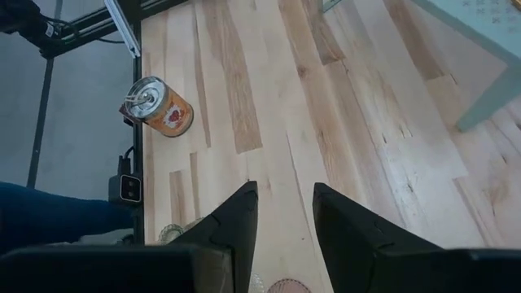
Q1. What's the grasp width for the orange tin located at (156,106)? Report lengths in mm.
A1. 68 millimeters

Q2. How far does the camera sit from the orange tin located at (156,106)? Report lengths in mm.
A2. 420 millimeters

